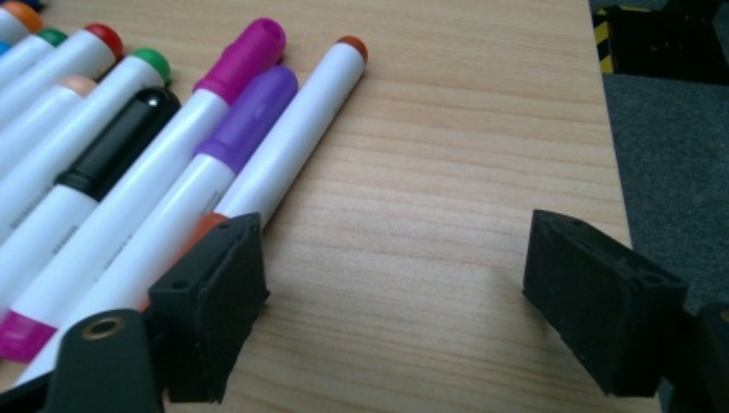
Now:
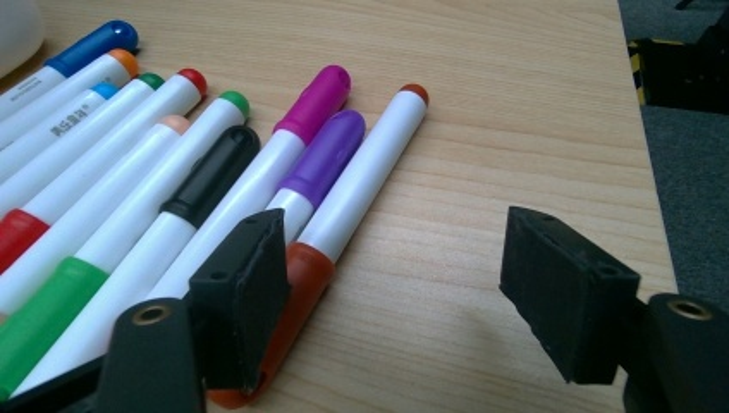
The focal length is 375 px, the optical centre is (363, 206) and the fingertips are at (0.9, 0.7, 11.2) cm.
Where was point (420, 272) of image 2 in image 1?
[362, 243]
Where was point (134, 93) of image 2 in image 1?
[30, 51]
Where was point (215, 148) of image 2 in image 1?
[124, 113]
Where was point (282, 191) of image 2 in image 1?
[199, 157]
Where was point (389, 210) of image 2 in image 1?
[328, 177]
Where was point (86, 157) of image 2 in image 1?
out of view
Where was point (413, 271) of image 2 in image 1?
[354, 242]
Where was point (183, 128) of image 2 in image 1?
[87, 90]
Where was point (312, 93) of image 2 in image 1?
[238, 49]
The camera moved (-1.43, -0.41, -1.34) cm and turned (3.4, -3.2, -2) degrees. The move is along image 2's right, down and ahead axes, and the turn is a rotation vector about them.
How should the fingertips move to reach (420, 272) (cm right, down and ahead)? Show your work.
Same point in image 1: (362, 243)
Lens distortion: small
With the camera's turn undone = (362, 243) rotated by (-3.4, 3.2, 2) degrees = (381, 266)
Parallax in x = 381 - 420 = -39 px
Pixels from centre = 381 - 363 = 18 px
Depth = (focal length · move right - pixels from centre · move ahead) / parallax = (375 · (-1.43) - 18 · (-1.34)) / (-39) = (-536.25 - (-24.12)) / (-39) = -512.13 / (-39) = 13.1 cm
Right of the camera = (x - centre x) · depth / focal length = (420 - 363) · 13.1 / 375 = 2.0 cm
Down from the camera = (y - centre y) · depth / focal length = (272 - 206) · 13.1 / 375 = 2.3 cm
From the fingertips = (right, down, depth) - fingertips = (2.0, 2.3, 13.1) - (0.9, 0.7, 11.2) = (1.1, 1.6, 1.9) cm
Would the fingertips close on that exact spot? no
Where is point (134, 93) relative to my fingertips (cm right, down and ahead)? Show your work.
Same point in image 1: (30, 51)
Lens distortion: small
With the camera's turn undone = (30, 51) rotated by (-3.4, 3.2, 2) degrees = (77, 72)
Parallax in x = 77 - 134 = -57 px
Pixels from centre = 77 - 363 = -286 px
Depth = (focal length · move right - pixels from centre · move ahead) / parallax = (375 · (-1.43) - (-286) · (-1.34)) / (-57) = (-536.25 - 383.24) / (-57) = -919.49 / (-57) = 16.1 cm
Right of the camera = (x - centre x) · depth / focal length = (134 - 363) · 16.1 / 375 = -9.8 cm
Down from the camera = (y - centre y) · depth / focal length = (93 - 206) · 16.1 / 375 = -4.9 cm
From the fingertips = (right, down, depth) - fingertips = (-9.8, -4.9, 16.1) - (0.9, 0.7, 11.2) = (-10.7, -5.6, 4.9) cm
Would the fingertips close on that exact spot? no
